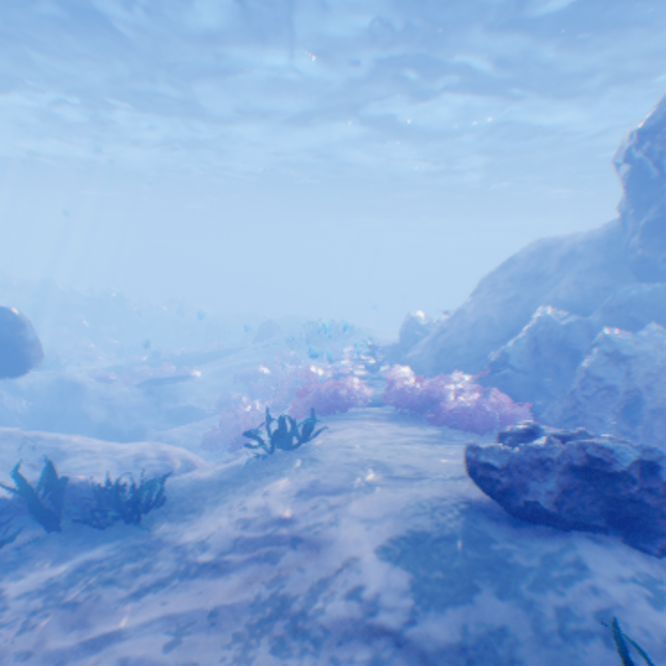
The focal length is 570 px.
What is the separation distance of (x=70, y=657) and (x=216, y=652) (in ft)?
5.24

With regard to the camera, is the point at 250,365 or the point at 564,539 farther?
the point at 250,365

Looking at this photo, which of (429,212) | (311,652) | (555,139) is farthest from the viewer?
(429,212)

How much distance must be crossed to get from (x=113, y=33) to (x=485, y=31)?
1222cm

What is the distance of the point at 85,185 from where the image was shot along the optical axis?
50.4m

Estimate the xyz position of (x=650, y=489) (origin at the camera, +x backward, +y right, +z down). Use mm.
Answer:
(-6056, 3146, 1630)

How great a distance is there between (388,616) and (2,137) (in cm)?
3880

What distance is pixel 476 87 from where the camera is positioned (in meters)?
25.0

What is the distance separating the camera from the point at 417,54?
2197cm

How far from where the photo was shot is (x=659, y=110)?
40.0ft

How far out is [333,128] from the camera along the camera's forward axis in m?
31.1

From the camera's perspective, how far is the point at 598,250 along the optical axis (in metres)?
15.4

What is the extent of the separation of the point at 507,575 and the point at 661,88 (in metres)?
24.8

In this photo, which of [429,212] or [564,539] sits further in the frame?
[429,212]

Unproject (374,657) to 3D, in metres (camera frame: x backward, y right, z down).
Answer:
(-4.74, 0.35, 2.85)

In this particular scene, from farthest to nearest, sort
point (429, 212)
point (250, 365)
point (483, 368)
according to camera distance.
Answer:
point (429, 212), point (250, 365), point (483, 368)

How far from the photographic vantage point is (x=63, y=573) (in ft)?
22.3

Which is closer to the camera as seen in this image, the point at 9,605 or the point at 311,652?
the point at 311,652

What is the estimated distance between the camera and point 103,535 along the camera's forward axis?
7.79m

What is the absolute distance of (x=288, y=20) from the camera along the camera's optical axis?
19.5 metres

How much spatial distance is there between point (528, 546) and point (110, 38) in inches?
857

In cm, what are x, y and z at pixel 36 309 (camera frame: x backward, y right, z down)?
(-3544, -1922, -137)

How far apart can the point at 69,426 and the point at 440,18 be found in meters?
19.5
